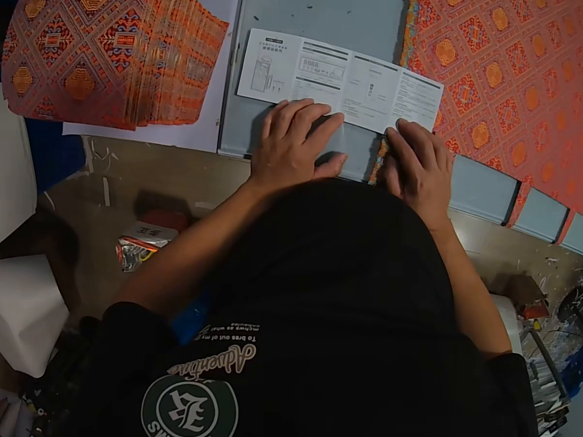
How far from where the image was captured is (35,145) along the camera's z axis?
121.3cm

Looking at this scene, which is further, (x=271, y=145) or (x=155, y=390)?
(x=271, y=145)

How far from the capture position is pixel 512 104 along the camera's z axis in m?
0.356

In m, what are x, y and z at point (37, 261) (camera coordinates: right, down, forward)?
(-1.380, 0.240, 1.179)

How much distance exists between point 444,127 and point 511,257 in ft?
5.114

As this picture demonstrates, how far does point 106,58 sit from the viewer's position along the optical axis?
0.200 meters

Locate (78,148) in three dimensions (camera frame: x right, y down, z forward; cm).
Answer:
(-116.9, -40.0, 130.8)

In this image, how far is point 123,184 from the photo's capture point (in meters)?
1.391

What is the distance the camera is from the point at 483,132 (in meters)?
0.381

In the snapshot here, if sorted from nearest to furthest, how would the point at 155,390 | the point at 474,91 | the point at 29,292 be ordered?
the point at 155,390, the point at 474,91, the point at 29,292

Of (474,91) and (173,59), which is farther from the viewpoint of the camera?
(474,91)

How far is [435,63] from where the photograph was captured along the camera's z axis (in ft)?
1.140

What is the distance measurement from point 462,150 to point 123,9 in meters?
0.465

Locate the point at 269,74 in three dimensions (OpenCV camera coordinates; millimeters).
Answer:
(-25, -195, 370)

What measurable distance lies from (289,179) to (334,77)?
0.155 metres

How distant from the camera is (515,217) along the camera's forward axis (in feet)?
1.395

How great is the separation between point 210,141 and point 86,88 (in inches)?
8.83

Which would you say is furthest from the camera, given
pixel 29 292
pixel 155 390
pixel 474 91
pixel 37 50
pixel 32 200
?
pixel 29 292

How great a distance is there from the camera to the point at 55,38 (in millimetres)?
185

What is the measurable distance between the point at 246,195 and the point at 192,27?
0.228 meters

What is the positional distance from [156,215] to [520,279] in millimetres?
2301

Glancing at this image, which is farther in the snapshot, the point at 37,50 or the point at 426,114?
the point at 426,114

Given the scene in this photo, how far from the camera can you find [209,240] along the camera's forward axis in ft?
1.177
